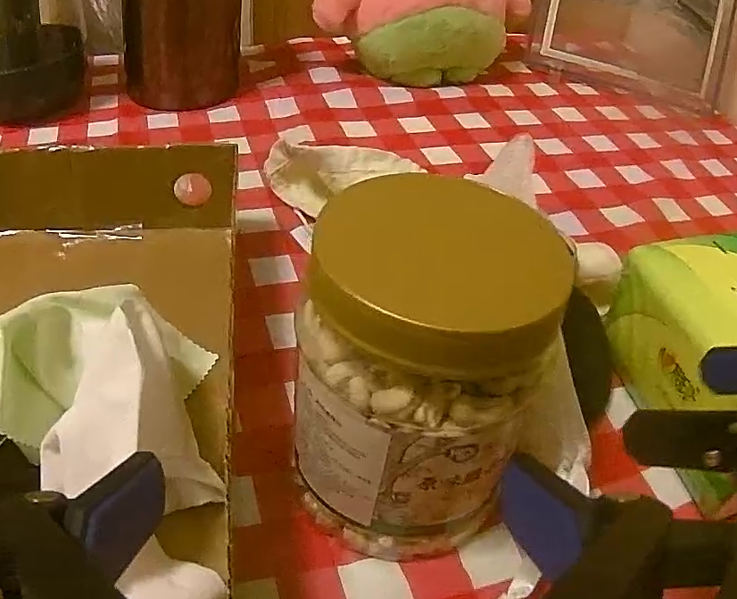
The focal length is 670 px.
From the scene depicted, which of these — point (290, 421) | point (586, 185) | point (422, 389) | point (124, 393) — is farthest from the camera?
point (586, 185)

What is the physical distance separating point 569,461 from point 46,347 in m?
0.22

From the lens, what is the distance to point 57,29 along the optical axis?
20.28 inches

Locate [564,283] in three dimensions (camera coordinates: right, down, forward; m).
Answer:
(0.066, -0.005, 0.217)

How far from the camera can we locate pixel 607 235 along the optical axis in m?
0.47

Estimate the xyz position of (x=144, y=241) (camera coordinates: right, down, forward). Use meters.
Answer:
(-0.147, -0.038, 0.419)

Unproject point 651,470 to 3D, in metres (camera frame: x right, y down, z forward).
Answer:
(0.147, 0.087, 0.314)

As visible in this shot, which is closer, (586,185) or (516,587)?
(516,587)

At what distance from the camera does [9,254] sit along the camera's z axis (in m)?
0.40

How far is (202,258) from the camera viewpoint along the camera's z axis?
41.3cm

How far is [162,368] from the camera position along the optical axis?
10.17 inches

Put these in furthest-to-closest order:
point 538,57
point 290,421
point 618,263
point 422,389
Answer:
point 538,57 > point 618,263 > point 290,421 > point 422,389

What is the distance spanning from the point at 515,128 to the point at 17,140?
443 millimetres

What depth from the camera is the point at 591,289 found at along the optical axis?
37.9 centimetres

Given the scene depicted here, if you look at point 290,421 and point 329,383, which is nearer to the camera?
point 329,383

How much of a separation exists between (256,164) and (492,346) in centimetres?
35.2

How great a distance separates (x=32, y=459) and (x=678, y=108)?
0.68 metres

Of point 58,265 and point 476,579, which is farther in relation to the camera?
point 58,265

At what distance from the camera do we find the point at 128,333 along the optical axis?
0.25 meters

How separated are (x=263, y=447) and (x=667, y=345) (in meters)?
0.20

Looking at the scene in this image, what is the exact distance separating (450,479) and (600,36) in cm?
58.2

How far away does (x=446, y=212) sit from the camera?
0.24 meters

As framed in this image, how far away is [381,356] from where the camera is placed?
206mm
